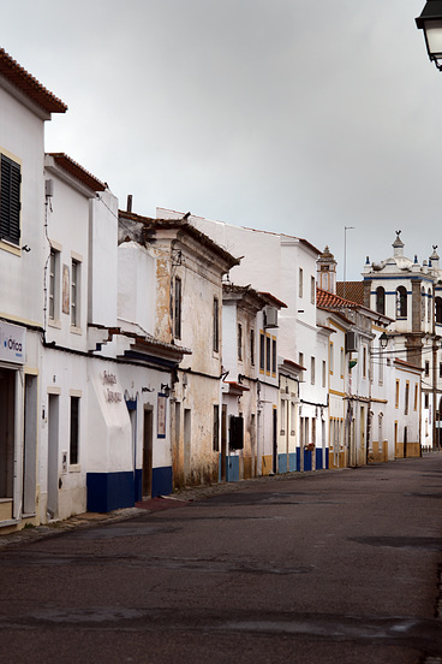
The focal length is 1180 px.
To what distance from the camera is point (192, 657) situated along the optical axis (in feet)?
24.5

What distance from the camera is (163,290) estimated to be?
1166 inches

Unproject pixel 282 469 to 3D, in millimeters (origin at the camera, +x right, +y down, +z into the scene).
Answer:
(2551, 5671, 48653)

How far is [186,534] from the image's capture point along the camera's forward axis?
54.6 feet

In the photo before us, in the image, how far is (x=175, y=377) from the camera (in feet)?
97.8

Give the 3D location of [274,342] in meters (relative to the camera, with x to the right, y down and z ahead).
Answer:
(2.14, 0.41, 47.28)

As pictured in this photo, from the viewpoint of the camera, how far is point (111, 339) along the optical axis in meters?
22.0

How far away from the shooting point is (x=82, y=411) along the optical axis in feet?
70.2

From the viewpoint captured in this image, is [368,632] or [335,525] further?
[335,525]

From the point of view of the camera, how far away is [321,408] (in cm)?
5805

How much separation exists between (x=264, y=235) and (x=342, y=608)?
40734 millimetres

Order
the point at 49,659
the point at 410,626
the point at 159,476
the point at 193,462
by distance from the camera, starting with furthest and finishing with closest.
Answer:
the point at 193,462
the point at 159,476
the point at 410,626
the point at 49,659

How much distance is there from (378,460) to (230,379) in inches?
1571

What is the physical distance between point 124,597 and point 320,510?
37.6 ft

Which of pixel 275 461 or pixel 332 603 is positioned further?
pixel 275 461

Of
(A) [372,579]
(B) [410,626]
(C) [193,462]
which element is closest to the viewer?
(B) [410,626]

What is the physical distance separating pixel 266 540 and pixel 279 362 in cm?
3247

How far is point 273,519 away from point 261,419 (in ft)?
82.0

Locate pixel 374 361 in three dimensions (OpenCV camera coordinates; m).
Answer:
(9.71, 1.87, 74.73)

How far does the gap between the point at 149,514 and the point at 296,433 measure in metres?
31.0

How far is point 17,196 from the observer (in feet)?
58.8

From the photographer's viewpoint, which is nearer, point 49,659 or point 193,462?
point 49,659

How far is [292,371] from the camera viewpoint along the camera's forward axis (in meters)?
50.6
